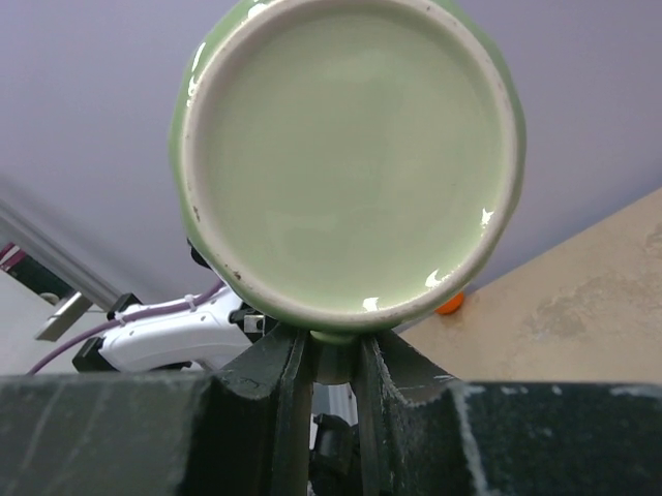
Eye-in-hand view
Of the surface at x=99, y=97 and the surface at x=207, y=187, the camera is farther from the surface at x=99, y=97.
Of the pair the surface at x=487, y=149 and the surface at x=539, y=391, the one farther out is the surface at x=487, y=149.
Between the surface at x=84, y=445 and the surface at x=407, y=274, the object deeper in the scene is the surface at x=407, y=274.
